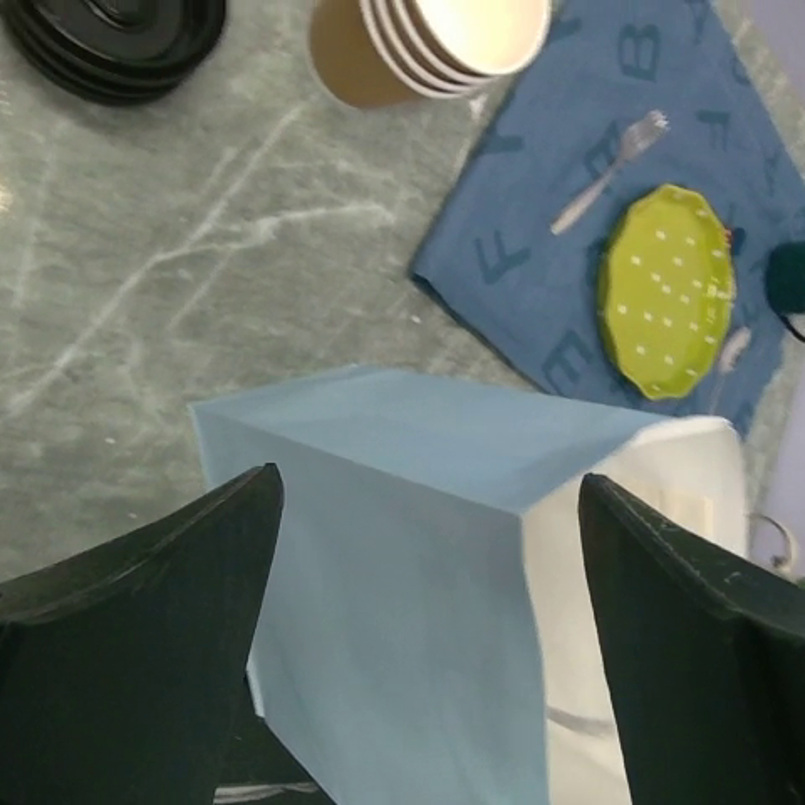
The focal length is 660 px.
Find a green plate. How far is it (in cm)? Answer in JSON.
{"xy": [666, 284], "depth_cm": 62.4}
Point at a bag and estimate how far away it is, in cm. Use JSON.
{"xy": [425, 666], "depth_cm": 22.9}
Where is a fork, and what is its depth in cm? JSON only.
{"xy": [644, 133], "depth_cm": 58.0}
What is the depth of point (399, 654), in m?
0.242
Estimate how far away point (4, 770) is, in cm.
6.4
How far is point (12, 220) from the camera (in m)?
0.312
